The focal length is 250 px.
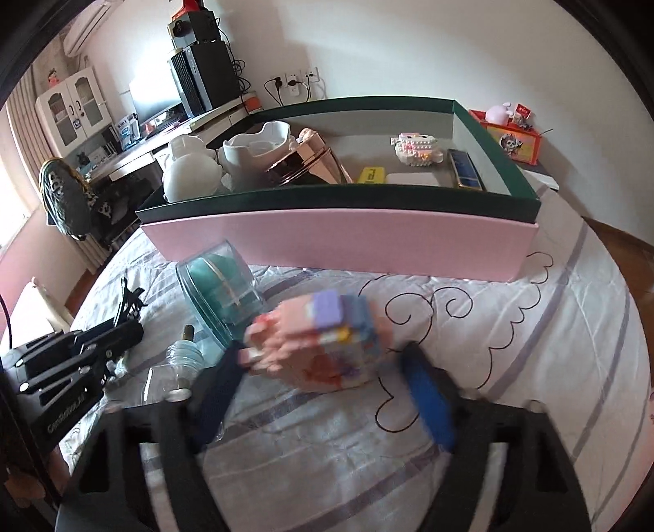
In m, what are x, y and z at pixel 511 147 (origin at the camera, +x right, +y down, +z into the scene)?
(0.804, -0.563, 0.730)

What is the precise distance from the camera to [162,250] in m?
0.186

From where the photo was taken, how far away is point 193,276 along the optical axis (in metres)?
0.106

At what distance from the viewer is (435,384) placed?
0.076 metres

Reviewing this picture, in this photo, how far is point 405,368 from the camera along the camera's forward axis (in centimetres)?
9.8

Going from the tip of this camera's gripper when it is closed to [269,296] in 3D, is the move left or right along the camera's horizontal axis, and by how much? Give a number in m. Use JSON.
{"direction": "left", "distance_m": 0.033}

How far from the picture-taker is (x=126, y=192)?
1.268 meters

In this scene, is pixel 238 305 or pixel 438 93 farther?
pixel 438 93

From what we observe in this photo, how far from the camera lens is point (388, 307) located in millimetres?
129

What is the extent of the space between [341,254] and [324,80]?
4.018ft

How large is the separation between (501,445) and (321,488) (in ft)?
0.262

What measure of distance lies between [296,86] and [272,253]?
124.2 centimetres

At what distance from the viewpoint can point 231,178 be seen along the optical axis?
6.41 inches

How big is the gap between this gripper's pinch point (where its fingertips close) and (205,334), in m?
0.073

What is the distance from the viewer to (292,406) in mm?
106

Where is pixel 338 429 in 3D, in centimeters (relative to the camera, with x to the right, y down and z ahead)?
(0.7, 6.4, 9.6)

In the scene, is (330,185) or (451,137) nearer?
(330,185)

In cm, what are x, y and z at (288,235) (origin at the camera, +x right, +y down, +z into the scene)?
(-1.9, -2.5, 13.9)

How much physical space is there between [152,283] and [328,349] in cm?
17.7

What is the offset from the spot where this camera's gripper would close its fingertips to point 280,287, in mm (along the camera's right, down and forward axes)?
(-27, -32, 23)

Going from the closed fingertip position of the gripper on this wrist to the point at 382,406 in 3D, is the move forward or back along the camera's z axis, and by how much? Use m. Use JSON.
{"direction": "back", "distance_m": 0.031}

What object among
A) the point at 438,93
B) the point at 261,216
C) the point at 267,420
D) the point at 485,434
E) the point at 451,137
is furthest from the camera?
the point at 438,93

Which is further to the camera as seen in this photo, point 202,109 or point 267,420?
point 202,109

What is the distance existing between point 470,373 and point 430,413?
1.52 inches

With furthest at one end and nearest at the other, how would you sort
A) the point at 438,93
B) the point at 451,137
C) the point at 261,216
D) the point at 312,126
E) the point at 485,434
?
the point at 438,93
the point at 312,126
the point at 451,137
the point at 261,216
the point at 485,434

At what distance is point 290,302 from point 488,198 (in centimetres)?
9.7

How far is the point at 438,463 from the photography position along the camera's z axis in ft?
0.248
